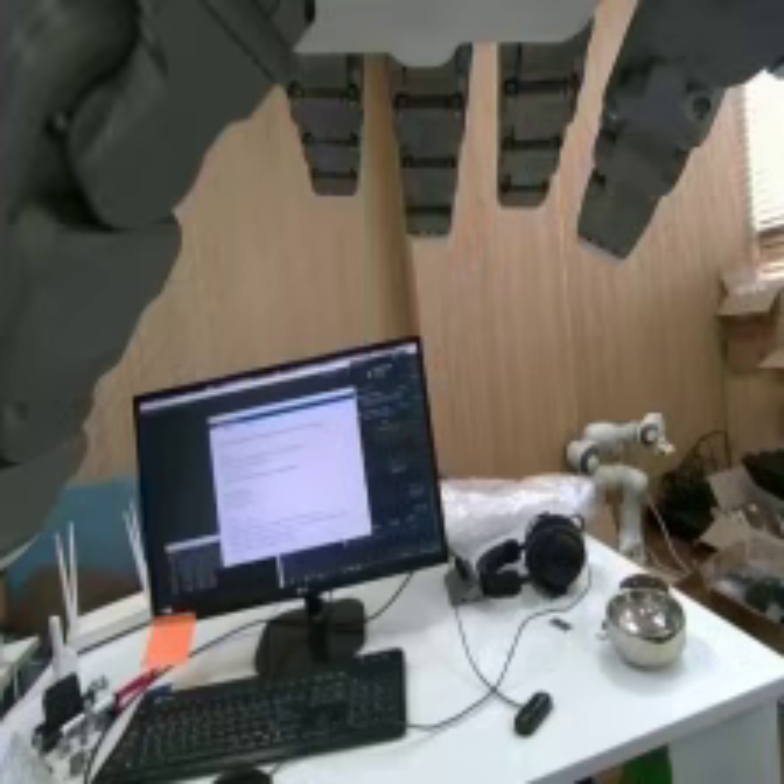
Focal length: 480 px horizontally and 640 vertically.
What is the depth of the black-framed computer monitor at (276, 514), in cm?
88.3
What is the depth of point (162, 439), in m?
0.89
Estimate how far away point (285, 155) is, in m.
2.55
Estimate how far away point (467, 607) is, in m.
0.93
